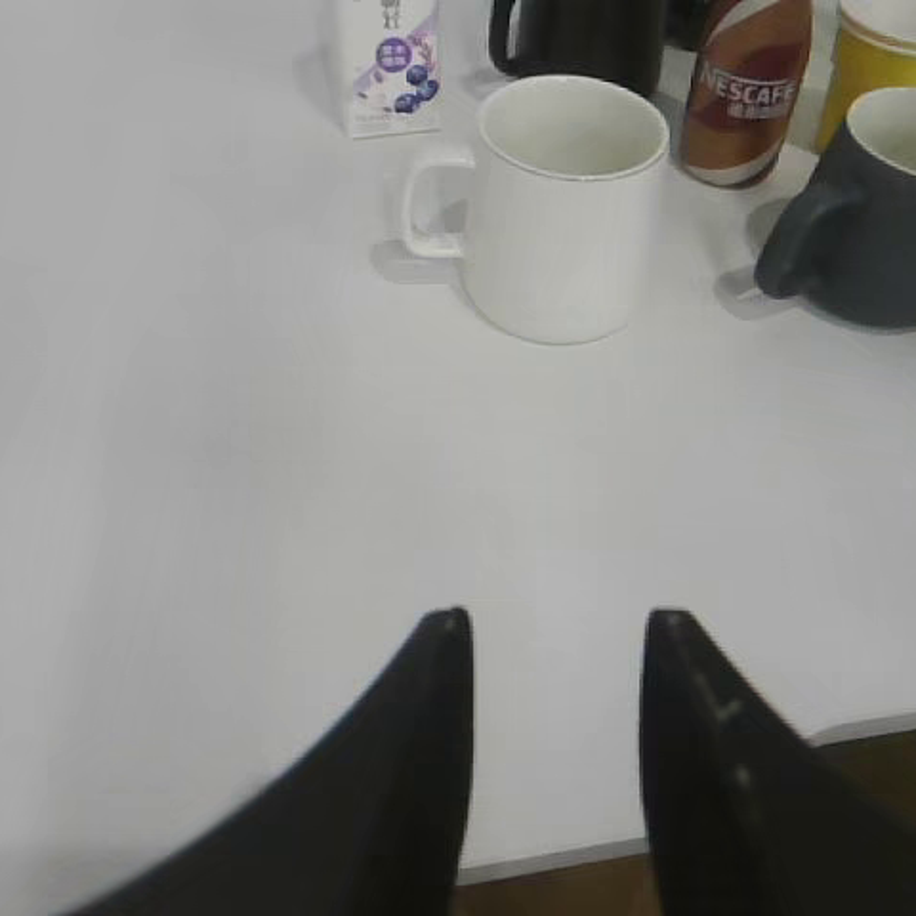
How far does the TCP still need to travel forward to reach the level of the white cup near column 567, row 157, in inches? About 14.0 inches.
